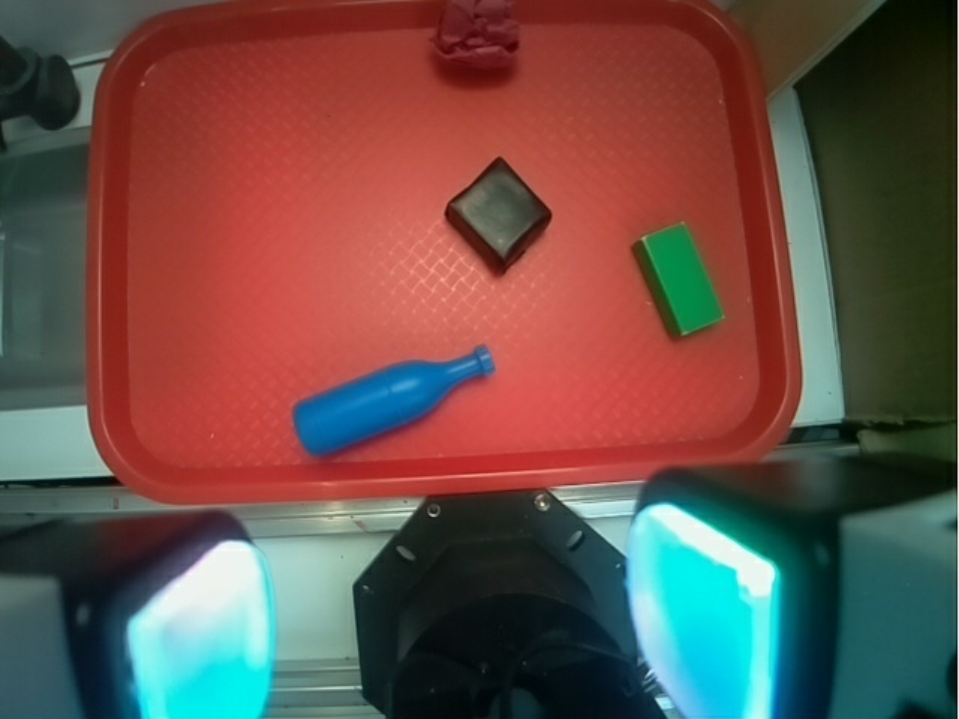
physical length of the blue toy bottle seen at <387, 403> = 11.7 centimetres.
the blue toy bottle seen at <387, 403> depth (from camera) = 27.1 centimetres.
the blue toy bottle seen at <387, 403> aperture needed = 3.4 centimetres.
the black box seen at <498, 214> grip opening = 4.8 centimetres.
